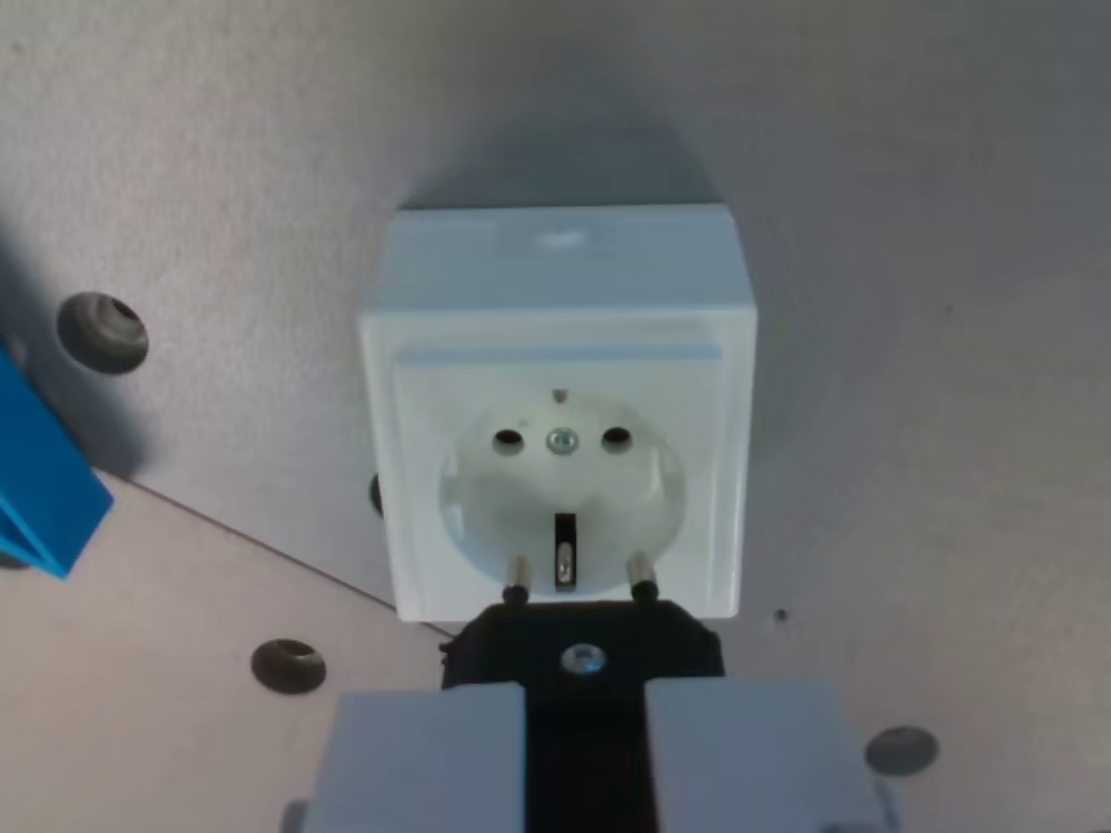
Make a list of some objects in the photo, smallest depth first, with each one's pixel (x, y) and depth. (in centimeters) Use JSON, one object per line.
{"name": "white power socket", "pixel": [565, 391], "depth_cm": 16.2}
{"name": "blue plastic part", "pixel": [52, 504], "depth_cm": 20.2}

